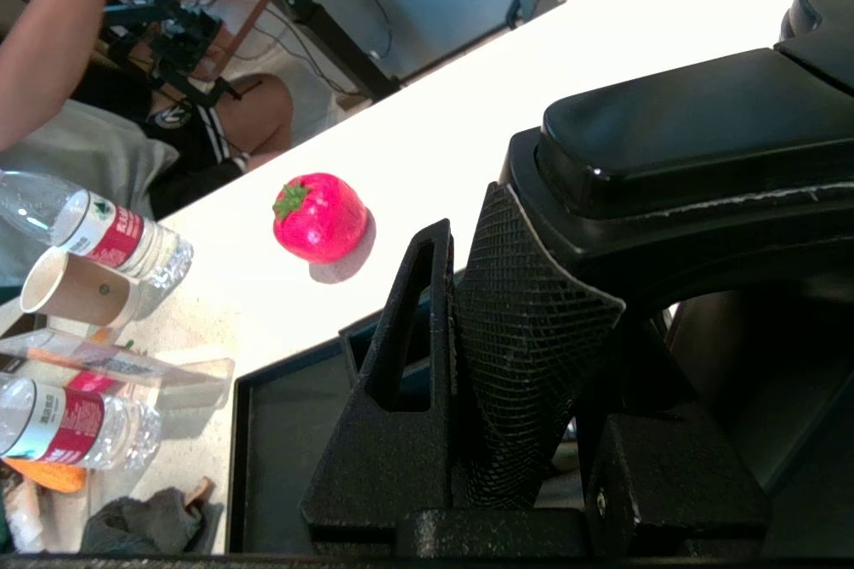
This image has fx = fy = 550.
[INFO] width (the red tomato at 320,223): 0.078 m.
[INFO] more remote of the red tomato at 320,223 and the grey cloth at 89,149: The grey cloth.
[INFO] distance camera to the paper cup at 74,289: 0.586 m.
